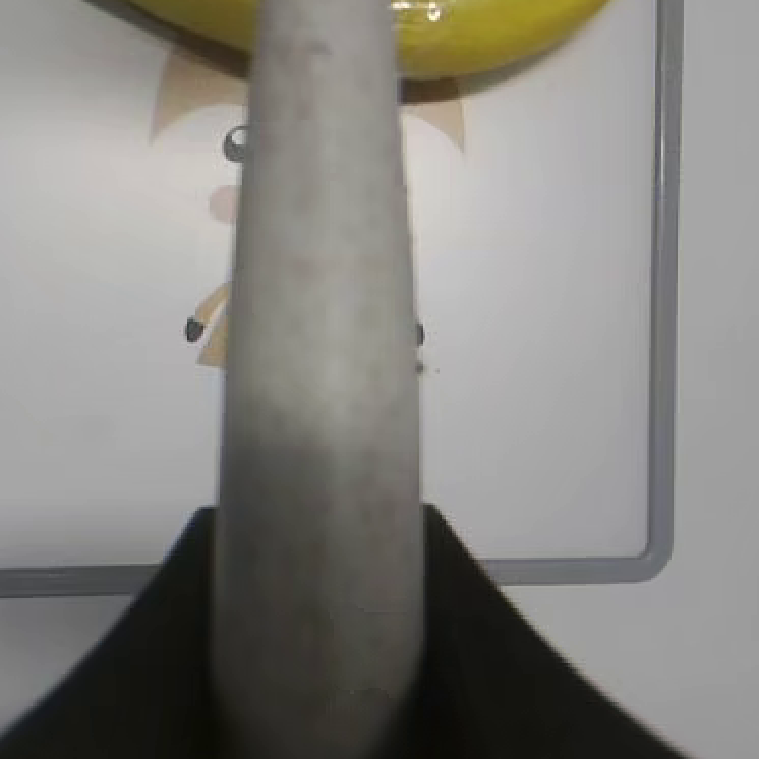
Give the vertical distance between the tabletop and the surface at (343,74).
around 19.5 cm
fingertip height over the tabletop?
around 16.6 cm
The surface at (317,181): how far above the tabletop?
around 19.8 cm
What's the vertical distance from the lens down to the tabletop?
around 28.6 cm
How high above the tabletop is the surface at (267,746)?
around 20.4 cm
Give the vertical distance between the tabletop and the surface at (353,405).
around 20.2 cm
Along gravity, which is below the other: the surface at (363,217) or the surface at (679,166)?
the surface at (679,166)
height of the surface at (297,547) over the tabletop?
around 20.4 cm
